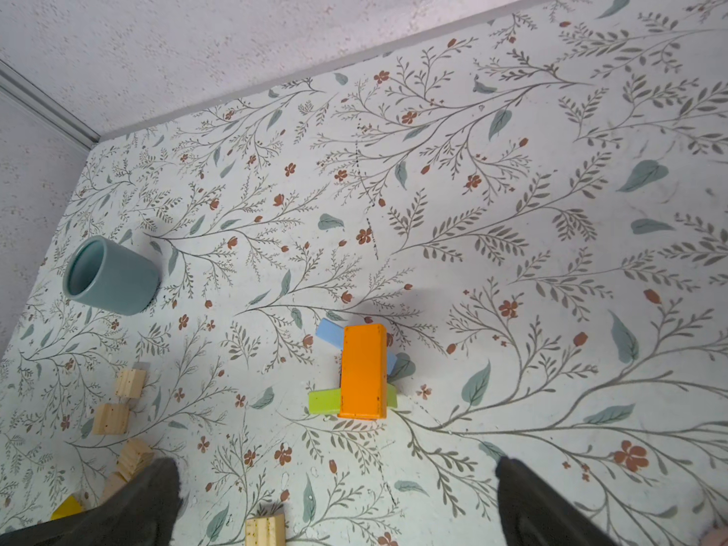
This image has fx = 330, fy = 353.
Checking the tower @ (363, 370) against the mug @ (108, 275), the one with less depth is the tower.
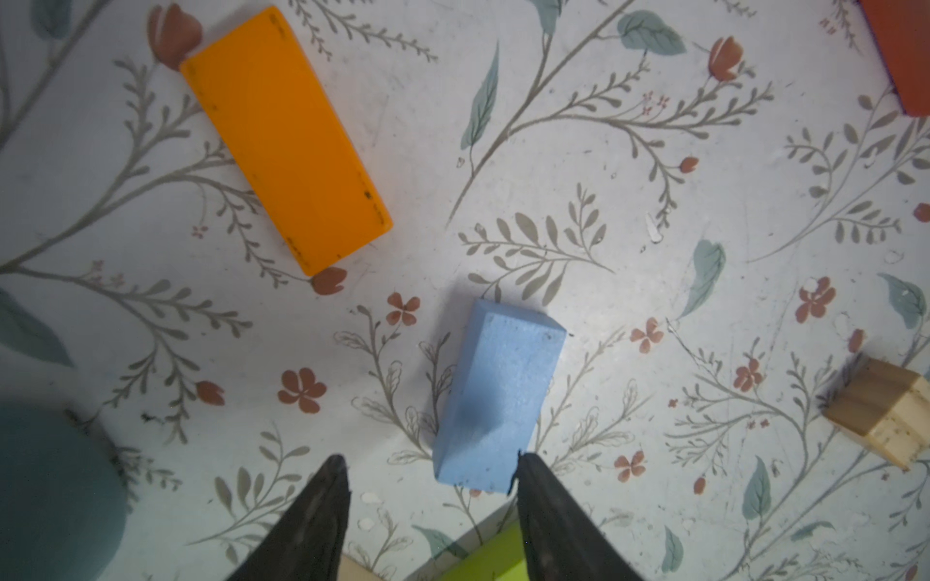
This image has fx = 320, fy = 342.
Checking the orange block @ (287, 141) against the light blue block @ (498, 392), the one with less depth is the orange block.
